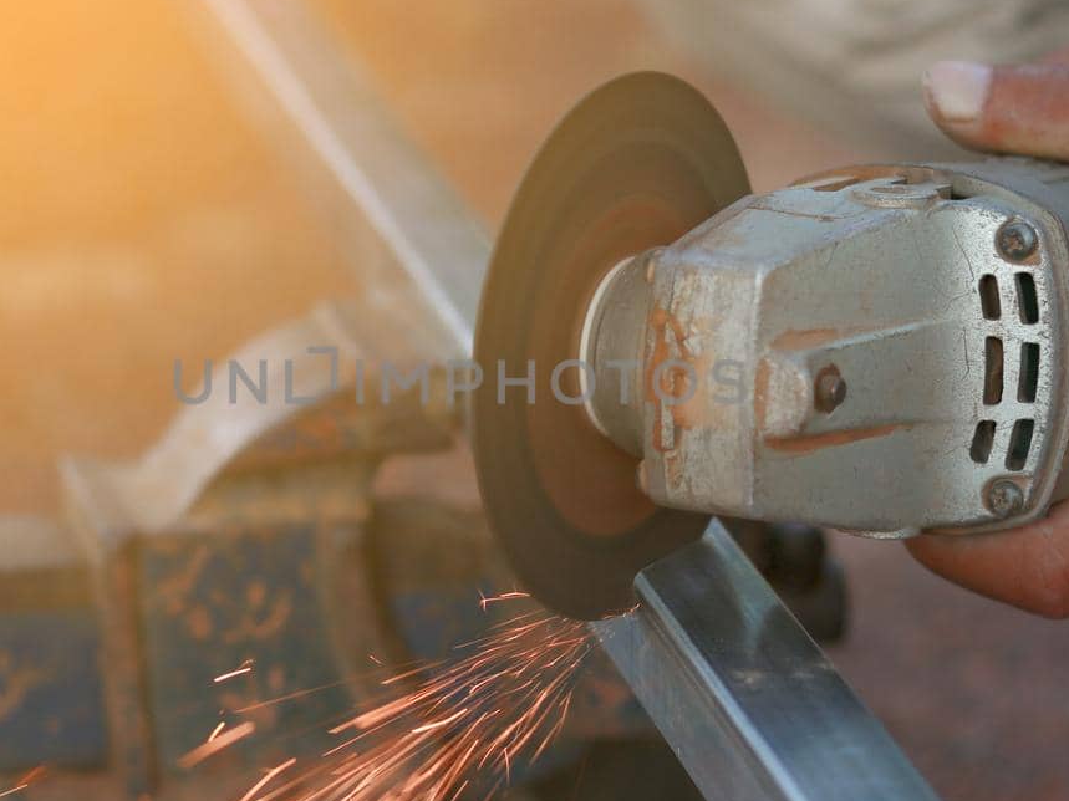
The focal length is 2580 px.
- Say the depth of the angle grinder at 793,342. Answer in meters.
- Approximately 0.455 m.
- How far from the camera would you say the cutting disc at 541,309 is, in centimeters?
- 49.7 cm from the camera.
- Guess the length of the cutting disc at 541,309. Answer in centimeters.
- Estimated 10.4 cm.
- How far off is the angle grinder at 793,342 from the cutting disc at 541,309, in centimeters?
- That's roughly 6.1 cm.
